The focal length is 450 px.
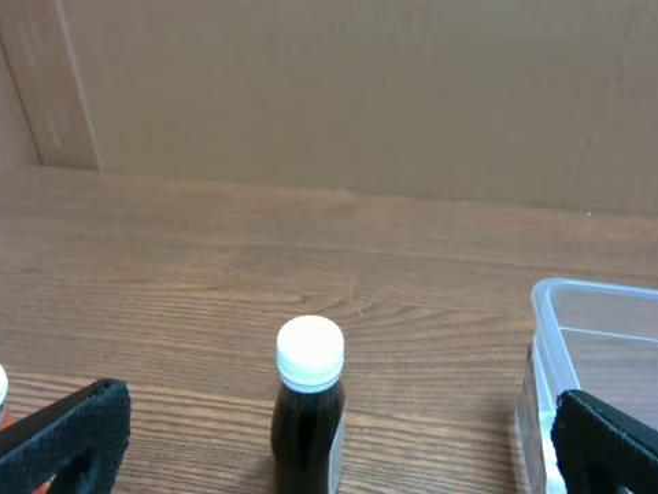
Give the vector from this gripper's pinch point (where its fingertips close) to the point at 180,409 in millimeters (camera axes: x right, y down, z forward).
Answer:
(-99, 73, 200)

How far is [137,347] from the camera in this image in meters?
0.343

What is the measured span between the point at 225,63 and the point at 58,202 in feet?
0.886

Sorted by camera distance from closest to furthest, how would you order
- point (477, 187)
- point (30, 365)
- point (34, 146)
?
point (30, 365) < point (477, 187) < point (34, 146)

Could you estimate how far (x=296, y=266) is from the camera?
447 mm

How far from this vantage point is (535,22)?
0.483m

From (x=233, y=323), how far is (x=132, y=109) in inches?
14.77

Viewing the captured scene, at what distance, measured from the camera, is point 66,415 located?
0.076 m

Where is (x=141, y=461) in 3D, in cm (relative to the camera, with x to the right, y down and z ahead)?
(-10.9, 12.6, 26.2)

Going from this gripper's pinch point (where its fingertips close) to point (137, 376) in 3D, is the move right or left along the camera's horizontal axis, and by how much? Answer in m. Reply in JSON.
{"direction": "left", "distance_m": 0.137}

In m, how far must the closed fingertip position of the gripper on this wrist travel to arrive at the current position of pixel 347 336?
0.268

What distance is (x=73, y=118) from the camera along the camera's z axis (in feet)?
2.002

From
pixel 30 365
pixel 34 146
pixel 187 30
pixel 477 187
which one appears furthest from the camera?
pixel 34 146

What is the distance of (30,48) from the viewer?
57.0 cm

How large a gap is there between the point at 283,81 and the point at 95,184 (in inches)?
11.53

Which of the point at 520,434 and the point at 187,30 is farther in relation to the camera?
the point at 187,30

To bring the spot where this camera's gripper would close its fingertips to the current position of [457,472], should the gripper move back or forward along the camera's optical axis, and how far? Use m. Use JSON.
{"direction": "forward", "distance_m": 0.165}

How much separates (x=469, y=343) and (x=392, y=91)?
0.325 m

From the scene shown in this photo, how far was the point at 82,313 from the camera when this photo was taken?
37.6 cm

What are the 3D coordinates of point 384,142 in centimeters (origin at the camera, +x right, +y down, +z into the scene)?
(7.2, -13.4, 57.1)

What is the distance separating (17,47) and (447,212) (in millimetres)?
586

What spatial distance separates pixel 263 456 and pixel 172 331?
14.0cm

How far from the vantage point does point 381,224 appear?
20.98 inches

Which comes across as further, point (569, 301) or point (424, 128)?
point (424, 128)

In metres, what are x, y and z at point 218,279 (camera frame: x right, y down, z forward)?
(-0.104, 0.031, 0.425)

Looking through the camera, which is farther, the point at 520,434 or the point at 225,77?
the point at 225,77

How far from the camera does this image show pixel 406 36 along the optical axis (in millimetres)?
507
